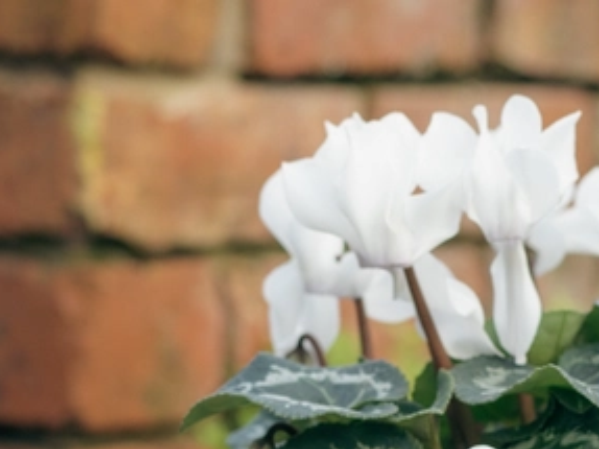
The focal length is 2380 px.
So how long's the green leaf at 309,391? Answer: 5.7 cm
